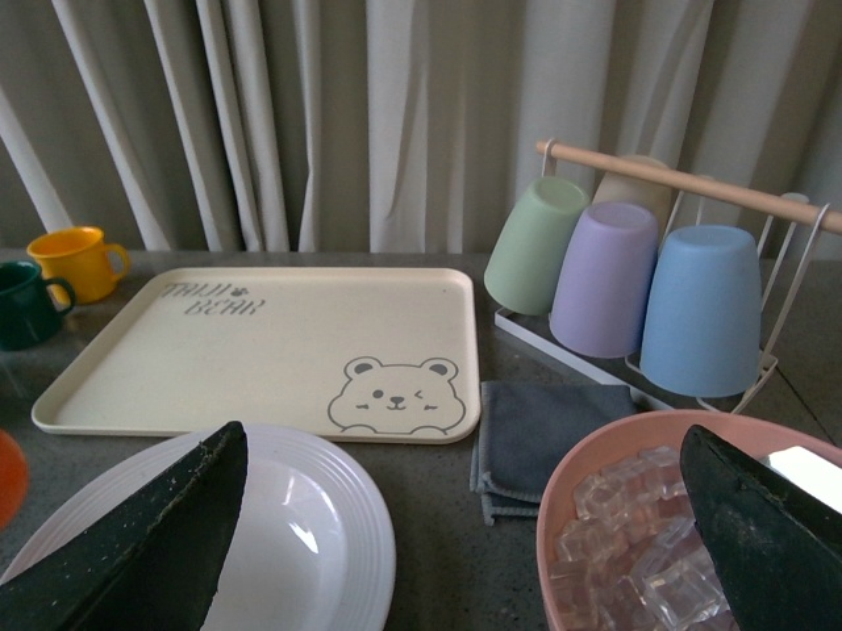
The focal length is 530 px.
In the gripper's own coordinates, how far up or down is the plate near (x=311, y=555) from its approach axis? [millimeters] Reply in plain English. Shift 220 mm down.
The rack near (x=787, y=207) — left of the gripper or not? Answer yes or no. no
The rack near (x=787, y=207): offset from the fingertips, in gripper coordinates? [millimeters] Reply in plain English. It's 246 mm right, 42 mm down and 278 mm forward.
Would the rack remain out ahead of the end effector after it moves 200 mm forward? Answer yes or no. yes
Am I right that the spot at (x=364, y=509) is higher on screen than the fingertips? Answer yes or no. No.
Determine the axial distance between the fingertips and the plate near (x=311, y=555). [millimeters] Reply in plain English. 133 mm.
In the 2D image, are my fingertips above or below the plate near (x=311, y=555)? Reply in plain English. The fingertips appear above the plate near (x=311, y=555) in the 2D image.
